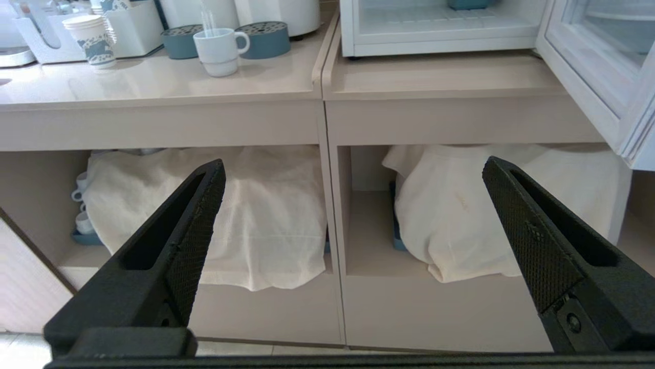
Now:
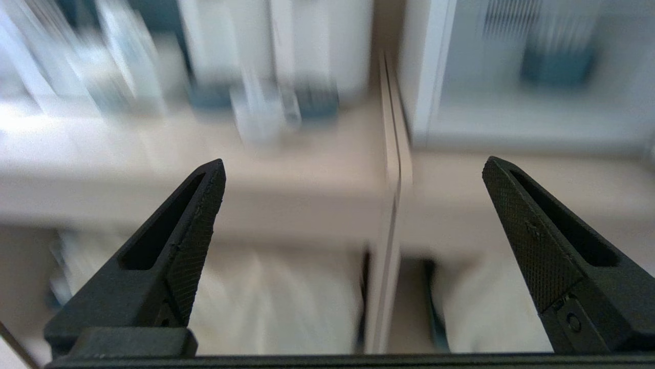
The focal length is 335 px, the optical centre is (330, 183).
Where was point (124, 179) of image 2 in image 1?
[113, 103]
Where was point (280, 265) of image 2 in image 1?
[256, 183]
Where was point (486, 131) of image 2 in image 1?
[403, 42]
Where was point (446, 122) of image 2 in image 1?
[369, 37]
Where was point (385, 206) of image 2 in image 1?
[317, 106]
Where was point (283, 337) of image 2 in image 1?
[264, 243]
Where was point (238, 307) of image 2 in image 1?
[225, 222]
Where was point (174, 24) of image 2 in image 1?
out of view
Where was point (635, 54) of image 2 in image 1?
out of view
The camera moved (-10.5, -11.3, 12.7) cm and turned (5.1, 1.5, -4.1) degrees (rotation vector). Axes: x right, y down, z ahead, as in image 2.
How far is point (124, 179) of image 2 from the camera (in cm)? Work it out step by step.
In image 1: (113, 103)
Lens distortion: small
Corrected for the turn = (113, 103) rotated by (-5.1, -1.5, 4.1) degrees = (110, 117)
Shift in y = 117 - 179 = -62 px
Pixels from centre = 117 - 183 = -66 px
Depth = (focal length * move down - pixels from centre * move ahead) / shift = (335 * (-11.3) - (-66) * 12.7) / (-62) = (-3785.5 - (-838.2)) / (-62) = -2947.3 / (-62) = 47.5 cm
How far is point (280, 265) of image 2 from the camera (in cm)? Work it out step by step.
In image 1: (256, 183)
Lens distortion: small
Corrected for the turn = (256, 183) rotated by (-5.1, -1.5, 4.1) degrees = (246, 207)
Shift in y = 207 - 265 = -58 px
Pixels from centre = 207 - 183 = 24 px
Depth = (focal length * move down - pixels from centre * move ahead) / shift = (335 * (-11.3) - 24 * 12.7) / (-58) = (-3785.5 - 304.8) / (-58) = -4090.3 / (-58) = 70.5 cm
